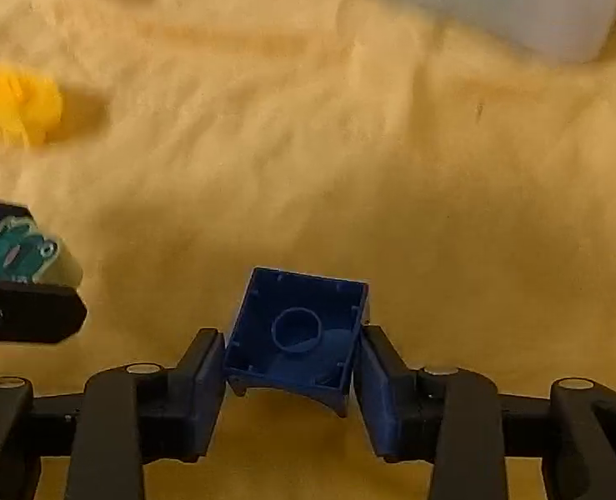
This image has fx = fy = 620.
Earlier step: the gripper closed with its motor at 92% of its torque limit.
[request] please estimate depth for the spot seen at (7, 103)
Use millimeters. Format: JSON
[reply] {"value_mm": 223}
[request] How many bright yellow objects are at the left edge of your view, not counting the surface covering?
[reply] There is one bright yellow object at the left edge.
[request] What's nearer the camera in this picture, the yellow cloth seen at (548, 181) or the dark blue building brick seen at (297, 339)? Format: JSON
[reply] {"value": "dark blue building brick"}
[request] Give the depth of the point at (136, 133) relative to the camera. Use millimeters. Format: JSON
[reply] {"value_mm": 227}
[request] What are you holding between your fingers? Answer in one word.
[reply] Brick
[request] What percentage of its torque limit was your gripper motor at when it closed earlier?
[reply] 92% of the limit
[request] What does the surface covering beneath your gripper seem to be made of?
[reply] It seems to be made of fabric.
